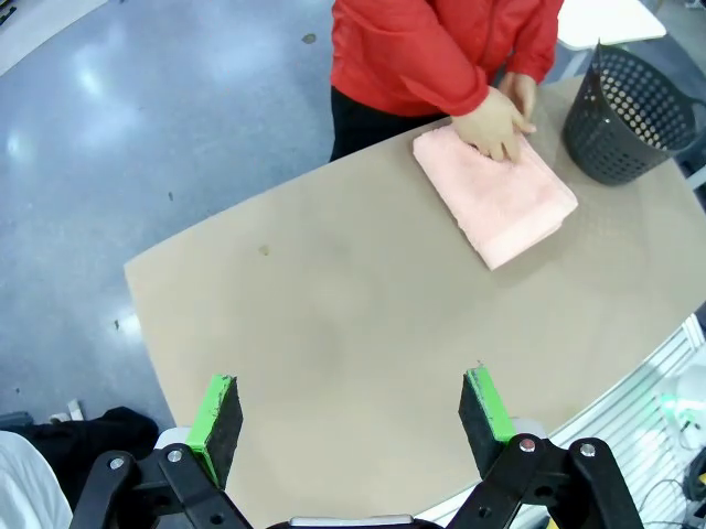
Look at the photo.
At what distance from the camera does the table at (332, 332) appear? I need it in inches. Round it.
25 inches.

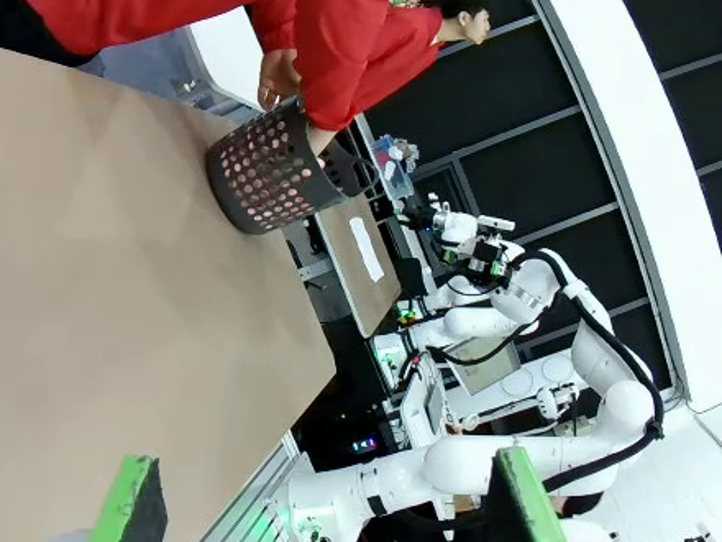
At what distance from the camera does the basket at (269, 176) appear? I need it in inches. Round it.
37 inches.

